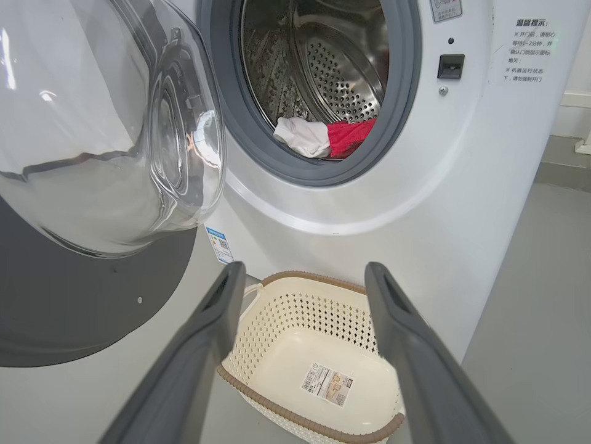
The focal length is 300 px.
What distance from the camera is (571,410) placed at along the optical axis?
0.435m

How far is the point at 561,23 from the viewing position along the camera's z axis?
0.235 m

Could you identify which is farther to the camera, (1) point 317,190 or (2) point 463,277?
(1) point 317,190

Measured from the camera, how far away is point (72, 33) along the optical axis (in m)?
0.231

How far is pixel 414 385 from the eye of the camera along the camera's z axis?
0.211 ft

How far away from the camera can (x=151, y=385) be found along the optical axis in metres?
0.061

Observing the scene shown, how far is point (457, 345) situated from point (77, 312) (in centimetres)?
51.5

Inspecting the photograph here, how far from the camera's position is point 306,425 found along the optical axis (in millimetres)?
346

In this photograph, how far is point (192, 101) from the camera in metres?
0.363

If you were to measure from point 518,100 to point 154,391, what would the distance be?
34.7 centimetres

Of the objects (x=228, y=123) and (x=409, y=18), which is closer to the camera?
(x=409, y=18)

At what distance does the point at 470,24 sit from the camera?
0.284 meters

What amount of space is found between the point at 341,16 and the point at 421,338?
31.06 inches

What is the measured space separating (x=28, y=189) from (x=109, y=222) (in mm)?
70

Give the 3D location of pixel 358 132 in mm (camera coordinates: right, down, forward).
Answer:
(98, -138, 480)

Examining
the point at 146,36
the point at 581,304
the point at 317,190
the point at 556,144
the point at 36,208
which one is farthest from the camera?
the point at 556,144

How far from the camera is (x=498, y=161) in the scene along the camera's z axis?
1.011 ft

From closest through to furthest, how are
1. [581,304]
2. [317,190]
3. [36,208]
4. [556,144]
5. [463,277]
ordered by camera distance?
1. [36,208]
2. [463,277]
3. [317,190]
4. [581,304]
5. [556,144]

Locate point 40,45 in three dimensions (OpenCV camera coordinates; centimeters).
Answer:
(-17.7, -12.3, 21.1)

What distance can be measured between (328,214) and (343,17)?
1.562 feet

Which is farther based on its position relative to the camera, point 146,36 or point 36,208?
point 146,36

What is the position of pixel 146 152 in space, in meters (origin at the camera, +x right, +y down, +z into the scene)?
(-0.146, -0.068, 0.300)

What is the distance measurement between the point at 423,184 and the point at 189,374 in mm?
375
